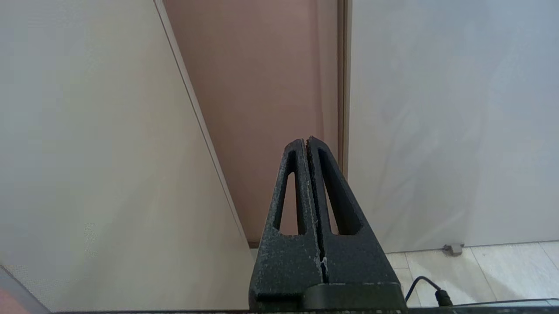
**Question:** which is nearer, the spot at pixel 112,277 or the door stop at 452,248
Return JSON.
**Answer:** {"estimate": "spot at pixel 112,277"}

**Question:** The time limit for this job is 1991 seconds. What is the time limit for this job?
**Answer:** The time limit is 1991 seconds.

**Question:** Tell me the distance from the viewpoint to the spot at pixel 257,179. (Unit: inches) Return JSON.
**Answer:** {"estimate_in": 31.3}

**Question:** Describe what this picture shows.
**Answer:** A black two-fingered gripper points towards plain white and pinkish-brown upright panels, with a strip of pale floor and a black cable at the lower right.

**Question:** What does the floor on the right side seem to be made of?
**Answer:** It seems to be made of pale wood or wood-look planks.

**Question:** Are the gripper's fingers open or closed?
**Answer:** The gripper is closed, with its two fingers pressed together.

